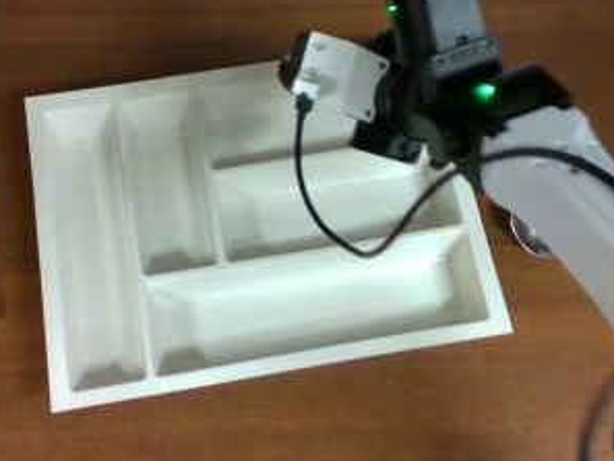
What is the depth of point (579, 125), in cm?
57.7
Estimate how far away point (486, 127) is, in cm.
58.7
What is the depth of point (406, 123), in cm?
72.8
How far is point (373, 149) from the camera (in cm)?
77.8
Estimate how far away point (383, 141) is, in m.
0.779
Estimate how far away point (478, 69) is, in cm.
65.6
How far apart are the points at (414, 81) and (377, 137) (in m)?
0.076
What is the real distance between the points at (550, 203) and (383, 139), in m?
0.241
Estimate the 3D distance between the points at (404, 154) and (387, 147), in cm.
1.7
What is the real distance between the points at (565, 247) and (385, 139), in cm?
25.0
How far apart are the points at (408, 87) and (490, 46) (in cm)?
8.9
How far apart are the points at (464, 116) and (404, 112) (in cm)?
11.6
